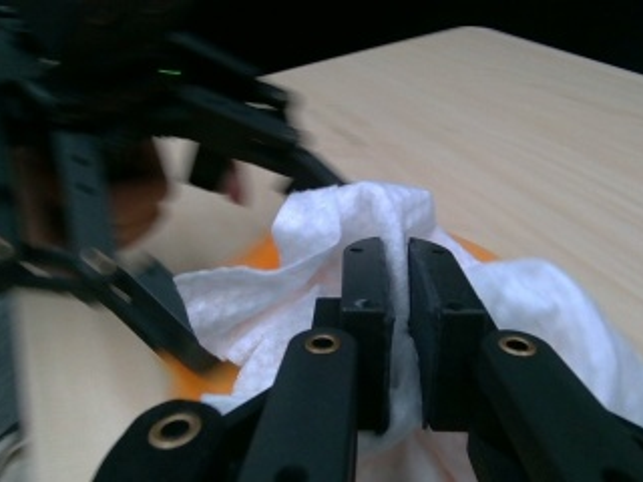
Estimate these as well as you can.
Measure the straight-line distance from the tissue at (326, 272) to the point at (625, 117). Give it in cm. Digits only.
40.4
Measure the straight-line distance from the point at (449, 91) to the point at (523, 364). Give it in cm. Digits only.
43.3
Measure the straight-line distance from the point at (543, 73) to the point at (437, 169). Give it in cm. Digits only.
24.5
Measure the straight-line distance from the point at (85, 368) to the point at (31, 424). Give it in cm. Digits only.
3.0
